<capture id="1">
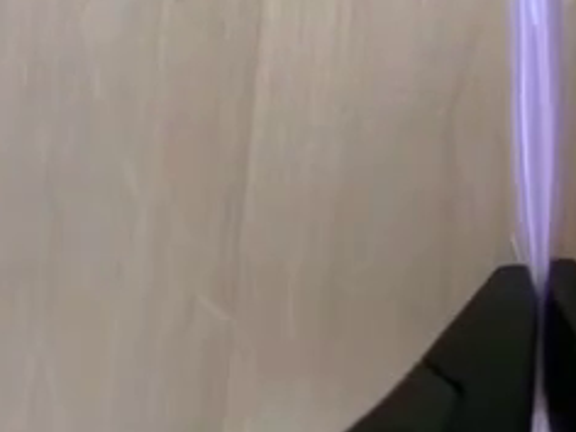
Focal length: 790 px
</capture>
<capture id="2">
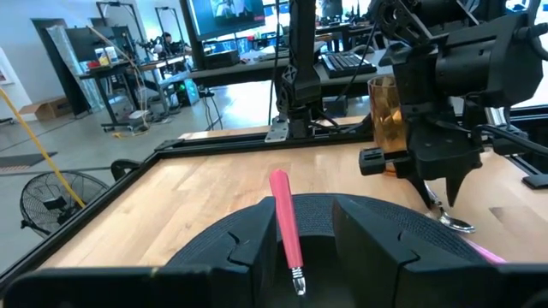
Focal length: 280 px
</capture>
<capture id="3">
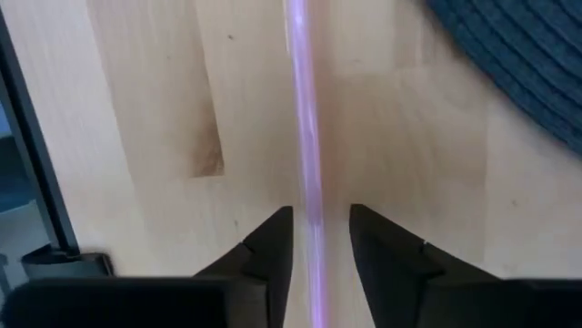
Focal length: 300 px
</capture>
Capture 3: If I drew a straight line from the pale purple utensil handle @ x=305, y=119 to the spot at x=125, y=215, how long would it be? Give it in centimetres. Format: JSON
{"estimate_cm": 10.0}
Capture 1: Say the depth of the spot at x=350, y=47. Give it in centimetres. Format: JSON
{"estimate_cm": 9.2}
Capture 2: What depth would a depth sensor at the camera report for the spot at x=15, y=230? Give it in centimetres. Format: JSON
{"estimate_cm": 214.0}
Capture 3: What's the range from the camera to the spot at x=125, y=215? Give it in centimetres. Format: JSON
{"estimate_cm": 14.0}
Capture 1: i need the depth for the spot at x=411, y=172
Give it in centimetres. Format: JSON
{"estimate_cm": 9.1}
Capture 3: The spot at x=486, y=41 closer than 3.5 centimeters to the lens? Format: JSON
{"estimate": false}
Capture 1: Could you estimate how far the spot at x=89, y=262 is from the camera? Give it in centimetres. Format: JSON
{"estimate_cm": 10.5}
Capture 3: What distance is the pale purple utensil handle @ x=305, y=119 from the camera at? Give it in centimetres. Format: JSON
{"estimate_cm": 10.6}
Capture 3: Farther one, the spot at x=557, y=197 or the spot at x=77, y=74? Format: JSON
{"estimate": "spot at x=77, y=74"}
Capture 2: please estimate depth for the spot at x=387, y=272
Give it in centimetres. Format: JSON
{"estimate_cm": 6.3}
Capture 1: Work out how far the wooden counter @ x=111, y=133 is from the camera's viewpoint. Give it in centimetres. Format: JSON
{"estimate_cm": 10.2}
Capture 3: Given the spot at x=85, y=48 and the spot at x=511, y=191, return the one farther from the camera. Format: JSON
{"estimate": "spot at x=85, y=48"}
